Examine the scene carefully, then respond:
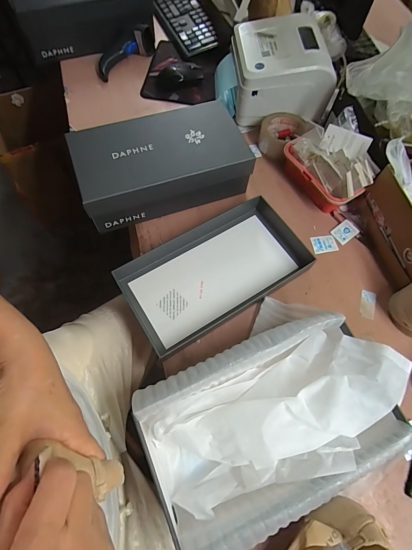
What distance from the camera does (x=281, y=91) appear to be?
0.593 m

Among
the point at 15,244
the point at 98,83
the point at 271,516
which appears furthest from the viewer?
the point at 15,244

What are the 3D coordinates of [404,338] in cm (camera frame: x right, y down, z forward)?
(32.3, 10.4, 48.9)

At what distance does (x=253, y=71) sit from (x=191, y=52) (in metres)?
0.278

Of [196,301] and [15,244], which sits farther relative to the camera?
[15,244]

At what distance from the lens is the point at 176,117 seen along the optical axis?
547mm

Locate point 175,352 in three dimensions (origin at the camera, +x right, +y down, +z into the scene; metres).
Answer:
(-0.048, 0.121, 0.468)

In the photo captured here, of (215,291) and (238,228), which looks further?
(238,228)

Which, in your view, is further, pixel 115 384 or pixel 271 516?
pixel 115 384

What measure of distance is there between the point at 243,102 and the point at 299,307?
1.428 feet

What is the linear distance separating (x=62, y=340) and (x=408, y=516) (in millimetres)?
543

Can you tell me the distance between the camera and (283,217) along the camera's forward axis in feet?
1.922

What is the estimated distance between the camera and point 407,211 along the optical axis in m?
0.489

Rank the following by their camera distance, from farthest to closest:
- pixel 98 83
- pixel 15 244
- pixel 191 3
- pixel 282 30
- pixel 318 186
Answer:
pixel 15 244, pixel 191 3, pixel 98 83, pixel 282 30, pixel 318 186

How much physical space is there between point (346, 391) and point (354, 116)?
46.0 cm

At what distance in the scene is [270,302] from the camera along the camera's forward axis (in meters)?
0.494

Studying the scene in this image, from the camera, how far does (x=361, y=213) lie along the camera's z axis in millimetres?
562

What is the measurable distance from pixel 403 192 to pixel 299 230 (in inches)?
6.77

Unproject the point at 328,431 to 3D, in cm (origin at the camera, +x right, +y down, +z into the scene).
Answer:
(13.9, 17.8, 34.2)

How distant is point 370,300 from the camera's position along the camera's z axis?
0.517 metres

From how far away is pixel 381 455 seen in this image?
338 mm

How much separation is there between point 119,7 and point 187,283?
0.680 m

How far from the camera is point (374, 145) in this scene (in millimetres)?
526
